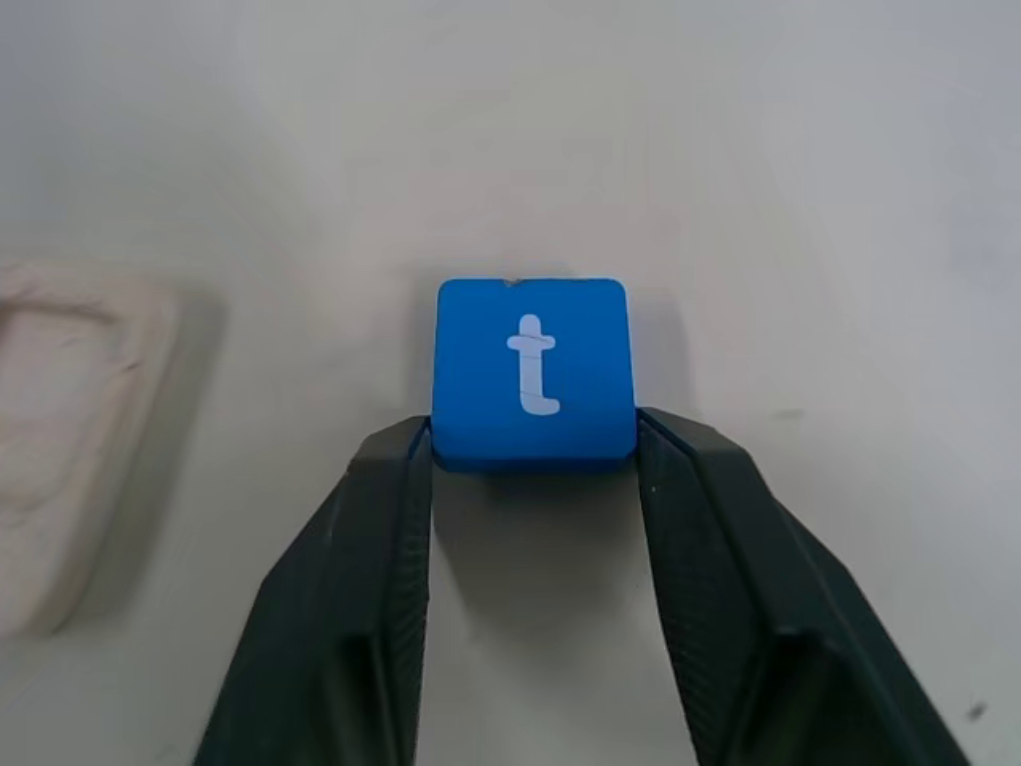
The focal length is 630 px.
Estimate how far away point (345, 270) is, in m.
0.119
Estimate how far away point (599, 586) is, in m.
0.100
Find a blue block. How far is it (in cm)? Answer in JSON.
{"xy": [533, 386], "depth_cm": 9.7}
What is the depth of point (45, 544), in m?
0.091
